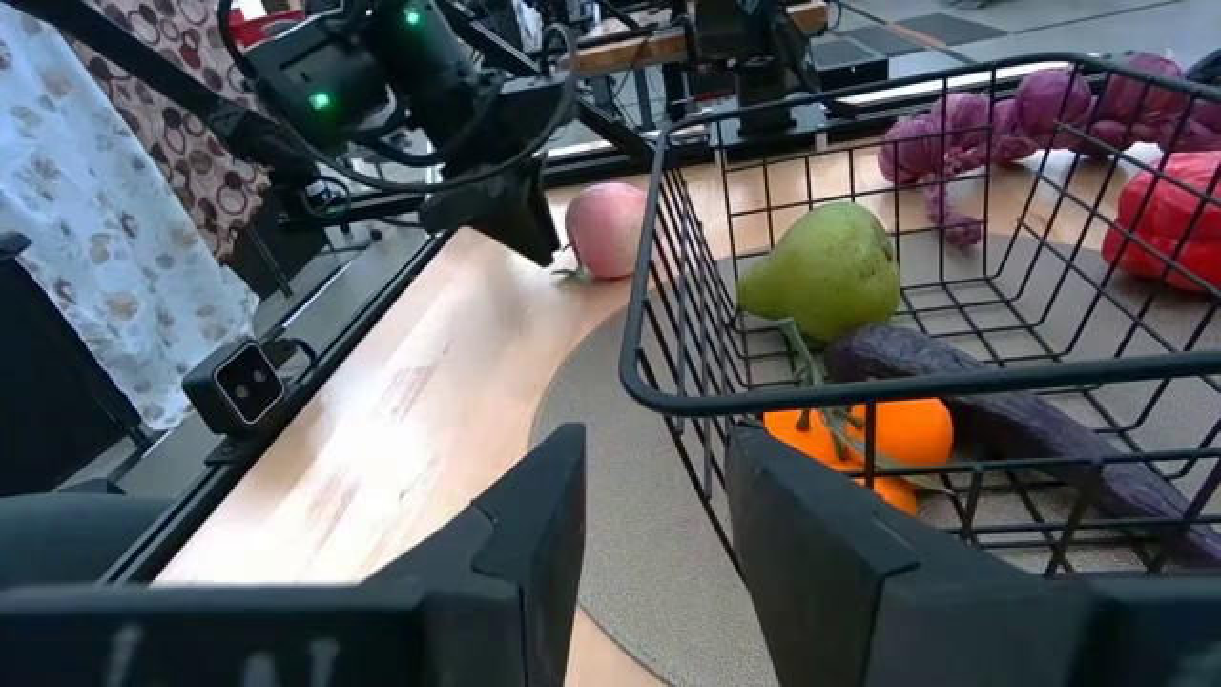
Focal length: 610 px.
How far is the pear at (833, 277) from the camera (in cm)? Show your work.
Real size ≈ 6.9 cm
Endpoints: (793, 318), (882, 229)
Apparent size = √((882 − 793)² + (318 − 229)²) = 126 px
Distance from the camera = focal length × real size / apparent size = 610 × 6.9 / 126 = 33.4 cm
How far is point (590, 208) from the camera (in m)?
0.48
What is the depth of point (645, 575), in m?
0.26
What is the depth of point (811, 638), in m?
0.07
